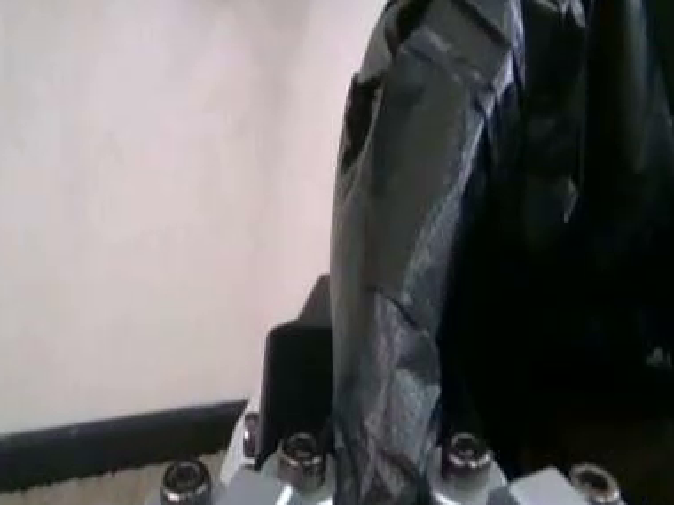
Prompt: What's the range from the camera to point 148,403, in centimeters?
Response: 53.5 cm.

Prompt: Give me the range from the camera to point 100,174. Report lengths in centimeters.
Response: 41.0 cm.

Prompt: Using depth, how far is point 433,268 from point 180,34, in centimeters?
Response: 33.7 cm.

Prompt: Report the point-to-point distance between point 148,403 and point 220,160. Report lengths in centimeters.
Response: 20.3 cm.

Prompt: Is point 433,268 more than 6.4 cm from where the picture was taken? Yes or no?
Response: Yes.

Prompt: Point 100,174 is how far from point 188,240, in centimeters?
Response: 8.7 cm.

